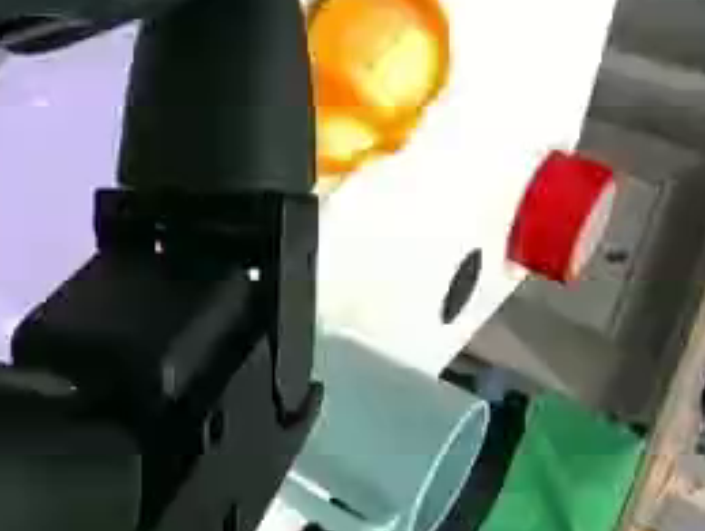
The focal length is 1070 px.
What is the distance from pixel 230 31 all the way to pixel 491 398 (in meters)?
1.226

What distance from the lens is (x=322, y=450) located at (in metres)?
0.508

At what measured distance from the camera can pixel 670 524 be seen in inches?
109.97

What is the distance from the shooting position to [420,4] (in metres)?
0.428

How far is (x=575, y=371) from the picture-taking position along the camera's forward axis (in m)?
2.331

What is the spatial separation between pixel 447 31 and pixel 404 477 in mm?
197

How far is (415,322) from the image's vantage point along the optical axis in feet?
2.335

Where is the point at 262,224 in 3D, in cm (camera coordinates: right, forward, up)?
(-1.0, 11.4, 0.4)

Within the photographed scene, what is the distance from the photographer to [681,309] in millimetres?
2225

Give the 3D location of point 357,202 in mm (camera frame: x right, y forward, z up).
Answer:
(1, 544, 32)

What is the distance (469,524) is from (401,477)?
0.680 m

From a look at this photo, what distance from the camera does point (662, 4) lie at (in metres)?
2.265

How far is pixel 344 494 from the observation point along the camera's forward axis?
1.643 feet

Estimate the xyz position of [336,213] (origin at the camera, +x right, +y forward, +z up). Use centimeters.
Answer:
(-0.9, 52.4, 2.5)

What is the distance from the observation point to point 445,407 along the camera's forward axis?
51.4cm
